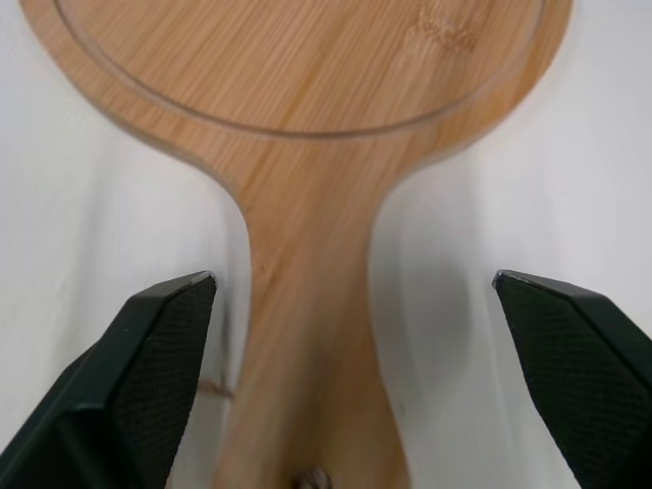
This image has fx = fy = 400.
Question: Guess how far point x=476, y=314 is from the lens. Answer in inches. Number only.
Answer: 4.2

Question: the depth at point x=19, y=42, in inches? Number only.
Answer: 4.9

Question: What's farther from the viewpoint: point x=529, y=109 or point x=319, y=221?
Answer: point x=529, y=109

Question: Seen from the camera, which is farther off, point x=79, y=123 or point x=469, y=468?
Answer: point x=79, y=123

